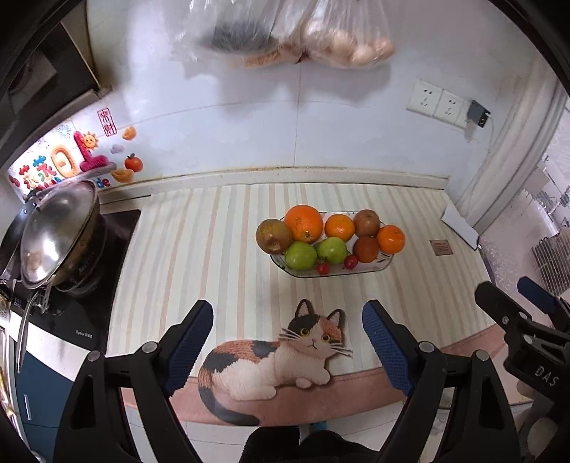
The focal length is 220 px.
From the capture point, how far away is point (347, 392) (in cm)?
29.9

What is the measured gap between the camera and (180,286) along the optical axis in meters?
0.398

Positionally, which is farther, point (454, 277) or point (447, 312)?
point (454, 277)

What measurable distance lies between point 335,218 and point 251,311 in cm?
24.5

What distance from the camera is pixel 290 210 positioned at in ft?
1.386

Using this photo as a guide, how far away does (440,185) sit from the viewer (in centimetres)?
59.9

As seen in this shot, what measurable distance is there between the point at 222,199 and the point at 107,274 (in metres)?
0.355

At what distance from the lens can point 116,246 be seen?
43.9 centimetres

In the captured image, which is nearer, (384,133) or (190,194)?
(384,133)

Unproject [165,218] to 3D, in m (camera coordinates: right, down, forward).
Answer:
(-0.306, -0.060, 0.493)

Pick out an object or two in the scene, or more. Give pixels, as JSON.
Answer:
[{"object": "glass plate", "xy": [383, 264]}, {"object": "lidded wok", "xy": [57, 242]}]

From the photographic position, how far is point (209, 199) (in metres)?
0.531

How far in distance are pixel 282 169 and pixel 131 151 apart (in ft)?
1.355

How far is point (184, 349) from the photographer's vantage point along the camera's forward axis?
0.081 m

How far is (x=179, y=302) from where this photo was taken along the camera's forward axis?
380 mm

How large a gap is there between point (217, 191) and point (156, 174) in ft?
0.623

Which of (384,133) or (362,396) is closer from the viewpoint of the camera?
(362,396)

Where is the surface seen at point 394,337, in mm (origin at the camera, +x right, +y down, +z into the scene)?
(48, 42, 81)
